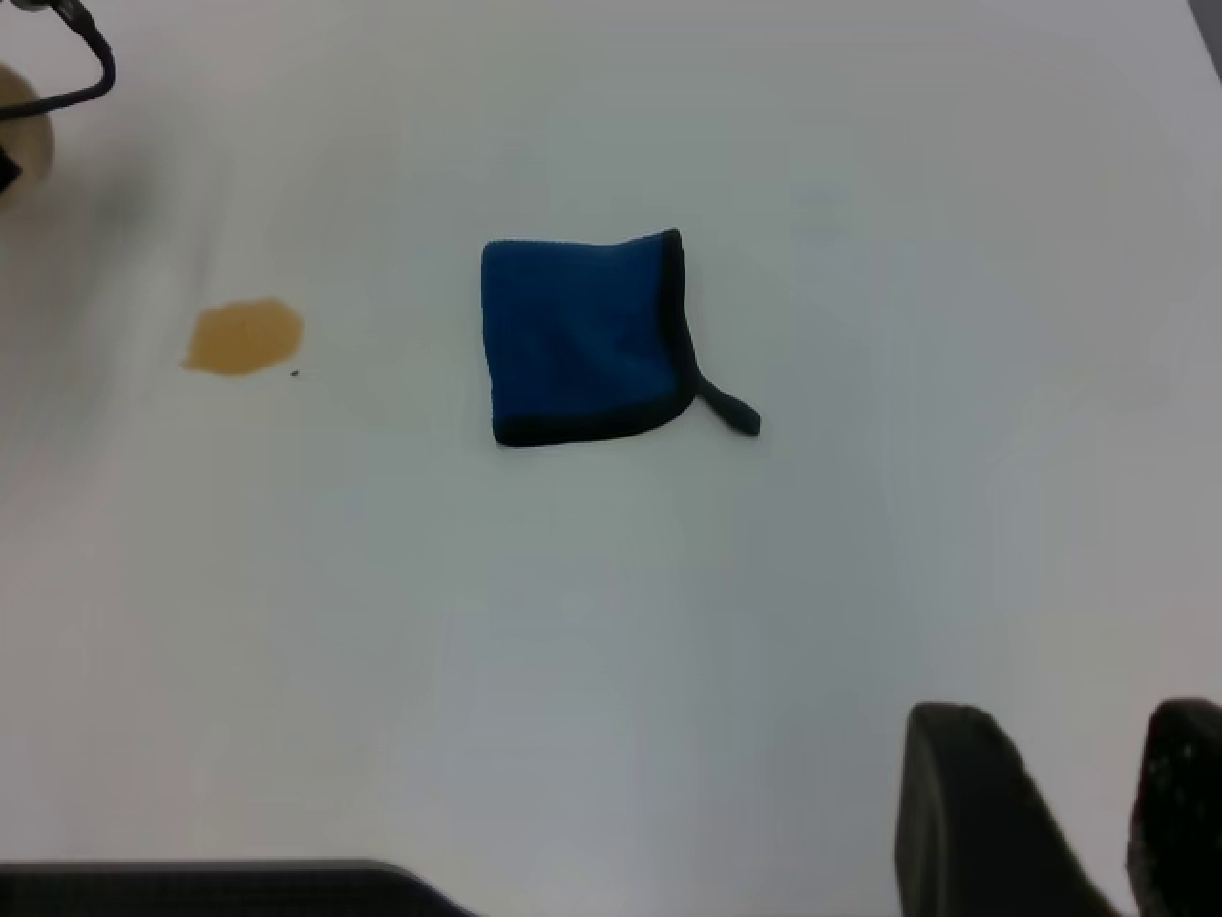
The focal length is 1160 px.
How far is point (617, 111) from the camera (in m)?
0.683
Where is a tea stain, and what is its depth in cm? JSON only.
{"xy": [241, 335], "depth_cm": 61.0}
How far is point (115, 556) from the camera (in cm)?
54.4
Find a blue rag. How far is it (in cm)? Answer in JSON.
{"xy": [573, 339], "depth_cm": 58.3}
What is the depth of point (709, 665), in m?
0.498
